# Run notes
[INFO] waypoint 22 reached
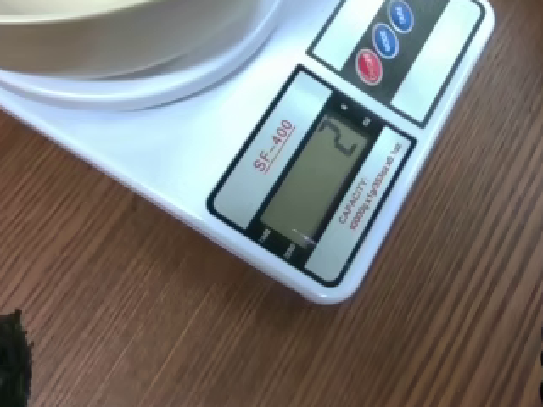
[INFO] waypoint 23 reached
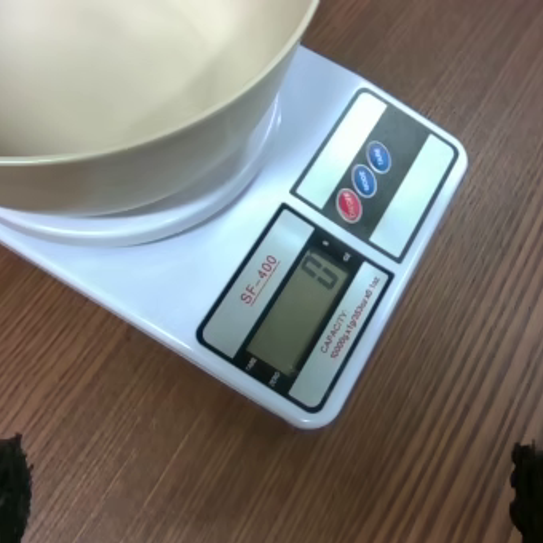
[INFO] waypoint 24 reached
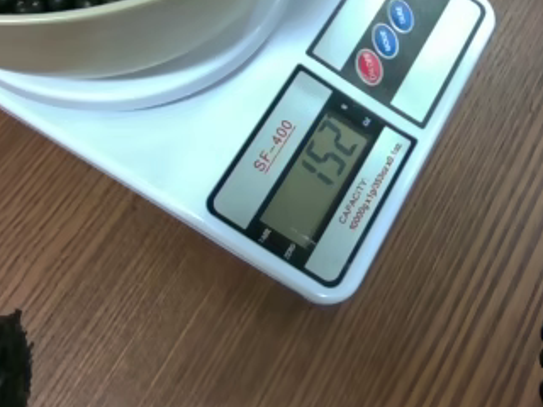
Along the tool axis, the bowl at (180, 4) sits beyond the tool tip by 2.7 inches.
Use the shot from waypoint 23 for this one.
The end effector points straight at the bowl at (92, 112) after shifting 2.9 inches left and 1.8 inches up.
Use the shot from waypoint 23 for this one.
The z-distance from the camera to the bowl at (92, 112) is 8.0 inches.
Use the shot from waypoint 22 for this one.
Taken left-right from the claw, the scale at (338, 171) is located 0.6 inches right.
